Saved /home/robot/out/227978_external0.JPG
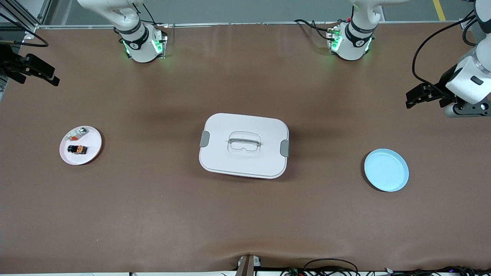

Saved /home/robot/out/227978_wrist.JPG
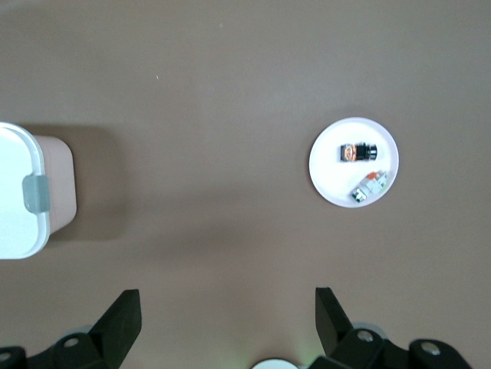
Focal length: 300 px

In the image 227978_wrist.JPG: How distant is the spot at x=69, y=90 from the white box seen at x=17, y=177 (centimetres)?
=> 22.8 centimeters
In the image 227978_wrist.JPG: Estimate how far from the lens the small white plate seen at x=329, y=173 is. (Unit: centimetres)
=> 63.2 centimeters
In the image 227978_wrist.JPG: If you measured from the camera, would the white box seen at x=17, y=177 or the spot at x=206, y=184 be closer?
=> the white box seen at x=17, y=177
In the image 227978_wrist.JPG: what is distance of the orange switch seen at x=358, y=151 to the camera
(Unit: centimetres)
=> 60.0 centimeters
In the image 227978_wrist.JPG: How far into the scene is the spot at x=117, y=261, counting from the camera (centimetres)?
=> 67.8 centimeters
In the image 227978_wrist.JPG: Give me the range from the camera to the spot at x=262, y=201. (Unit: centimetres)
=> 64.9 centimeters
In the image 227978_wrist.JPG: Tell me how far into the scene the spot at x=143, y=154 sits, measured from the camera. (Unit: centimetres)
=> 63.9 centimeters
